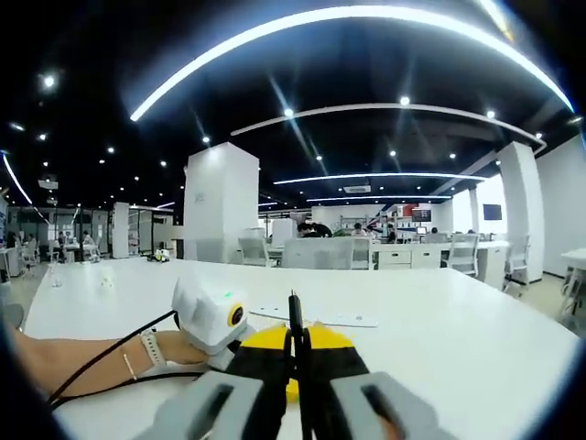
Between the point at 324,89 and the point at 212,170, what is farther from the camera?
the point at 212,170

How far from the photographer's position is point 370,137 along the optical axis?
3239 millimetres

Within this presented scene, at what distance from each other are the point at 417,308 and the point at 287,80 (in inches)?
108.26

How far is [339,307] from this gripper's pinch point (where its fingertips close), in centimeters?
36.3

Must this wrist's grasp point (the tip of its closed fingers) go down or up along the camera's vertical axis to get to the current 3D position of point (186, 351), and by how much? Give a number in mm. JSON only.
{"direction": "down", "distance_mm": 82}

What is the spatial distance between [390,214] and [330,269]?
4726mm

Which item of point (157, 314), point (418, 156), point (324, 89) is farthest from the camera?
point (418, 156)

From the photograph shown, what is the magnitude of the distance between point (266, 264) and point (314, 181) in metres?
3.722

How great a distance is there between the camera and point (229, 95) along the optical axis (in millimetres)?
2148

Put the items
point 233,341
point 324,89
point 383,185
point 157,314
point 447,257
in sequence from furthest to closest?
point 383,185, point 324,89, point 447,257, point 157,314, point 233,341

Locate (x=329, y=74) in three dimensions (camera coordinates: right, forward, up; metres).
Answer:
(0.434, 1.821, 2.045)

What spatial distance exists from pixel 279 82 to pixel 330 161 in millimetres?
2719

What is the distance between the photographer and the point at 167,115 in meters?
2.187

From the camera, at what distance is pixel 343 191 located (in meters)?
5.000

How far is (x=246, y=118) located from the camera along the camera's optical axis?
2776 mm

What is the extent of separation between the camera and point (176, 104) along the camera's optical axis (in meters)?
2.017

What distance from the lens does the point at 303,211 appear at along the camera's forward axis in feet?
17.719

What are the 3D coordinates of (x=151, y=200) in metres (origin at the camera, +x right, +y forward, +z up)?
(-5.143, 5.430, 1.210)

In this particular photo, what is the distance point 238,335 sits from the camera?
20.2 cm

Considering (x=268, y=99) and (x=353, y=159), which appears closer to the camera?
(x=268, y=99)

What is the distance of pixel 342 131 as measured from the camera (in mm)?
3178

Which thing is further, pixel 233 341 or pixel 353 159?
pixel 353 159

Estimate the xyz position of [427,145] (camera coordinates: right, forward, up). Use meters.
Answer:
(2.798, 3.074, 1.886)

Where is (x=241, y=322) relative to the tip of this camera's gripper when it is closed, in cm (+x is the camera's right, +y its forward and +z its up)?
(-7.4, 7.3, -4.7)

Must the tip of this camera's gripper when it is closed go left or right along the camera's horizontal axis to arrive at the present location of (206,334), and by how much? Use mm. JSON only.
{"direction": "left", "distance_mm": 98}

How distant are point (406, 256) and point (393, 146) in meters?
2.716

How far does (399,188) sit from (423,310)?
5.678m
